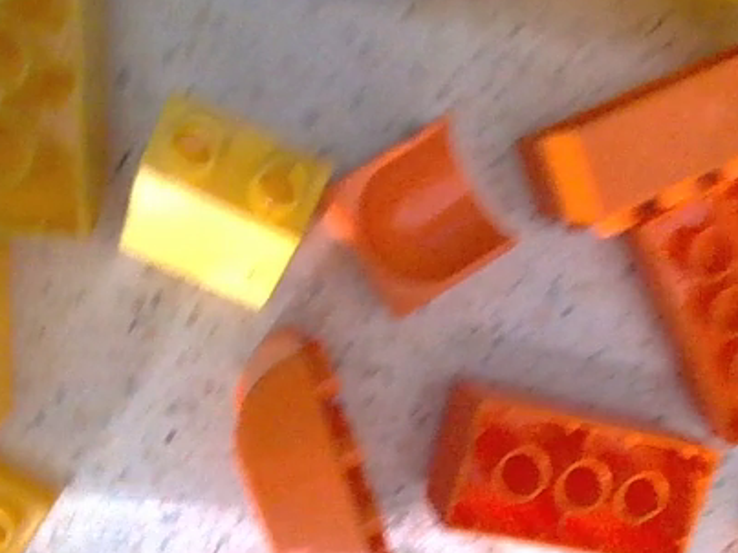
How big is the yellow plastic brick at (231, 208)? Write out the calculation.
Physical size ≈ 3.0 cm
Edges: (141, 168), (300, 239)
Size in the image = √((300 - 141)² + (239 - 168)²) = 174 px
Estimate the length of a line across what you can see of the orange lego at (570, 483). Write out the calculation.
Physical size ≈ 6.5 cm
Edges: (437, 447), (695, 518)
Size in the image = √((695 - 437)² + (518 - 447)²) = 268 px
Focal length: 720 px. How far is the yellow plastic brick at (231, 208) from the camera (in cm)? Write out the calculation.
Distance = focal length · physical size / size in the image = 720 · 3.0 / 174 = 12.4 cm
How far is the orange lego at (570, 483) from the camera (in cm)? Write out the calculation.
Distance = focal length · physical size / size in the image = 720 · 6.5 / 268 = 17.5 cm
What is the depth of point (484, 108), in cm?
16.4
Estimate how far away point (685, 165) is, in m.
0.14
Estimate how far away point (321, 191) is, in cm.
13.3
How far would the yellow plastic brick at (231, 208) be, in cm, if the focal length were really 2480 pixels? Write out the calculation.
Distance = focal length · physical size / size in the image = 2480 · 3.0 / 174 = 42.8 cm
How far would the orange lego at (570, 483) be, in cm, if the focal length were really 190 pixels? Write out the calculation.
Distance = focal length · physical size / size in the image = 190 · 6.5 / 268 = 4.6 cm
